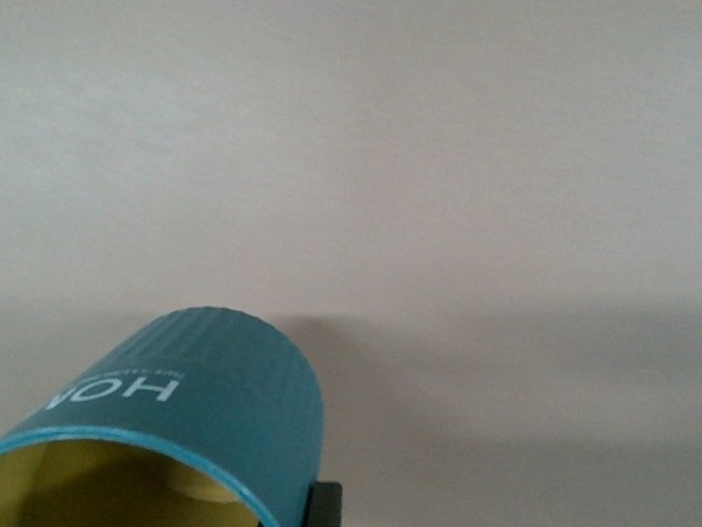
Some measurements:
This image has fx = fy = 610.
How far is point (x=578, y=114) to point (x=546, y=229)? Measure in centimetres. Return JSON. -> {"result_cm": 4.9}
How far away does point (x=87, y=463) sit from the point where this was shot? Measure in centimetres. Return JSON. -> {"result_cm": 18.6}
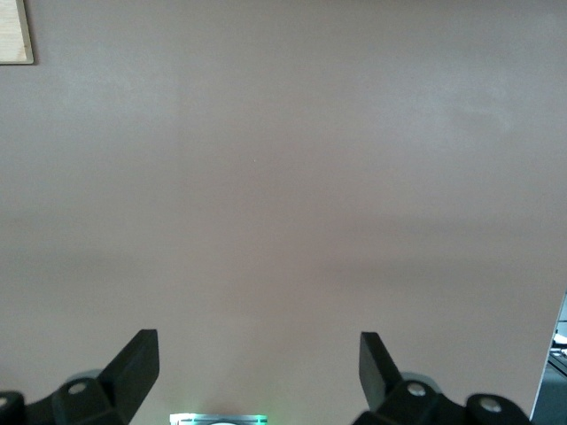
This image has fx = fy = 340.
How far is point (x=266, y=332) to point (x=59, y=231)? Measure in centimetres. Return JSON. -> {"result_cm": 41.6}
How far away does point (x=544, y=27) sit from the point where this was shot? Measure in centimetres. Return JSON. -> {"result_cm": 56.2}
